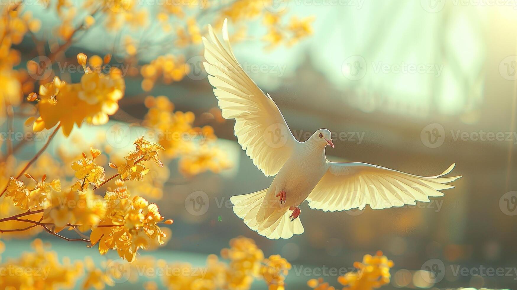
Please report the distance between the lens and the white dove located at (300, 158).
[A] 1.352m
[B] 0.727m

B

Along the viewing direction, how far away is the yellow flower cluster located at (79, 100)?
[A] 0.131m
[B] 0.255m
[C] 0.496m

C

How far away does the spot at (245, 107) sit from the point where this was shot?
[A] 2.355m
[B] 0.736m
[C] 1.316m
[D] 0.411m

B

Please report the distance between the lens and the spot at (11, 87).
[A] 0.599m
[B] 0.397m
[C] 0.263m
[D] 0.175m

B

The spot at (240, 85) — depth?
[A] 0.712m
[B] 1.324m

A

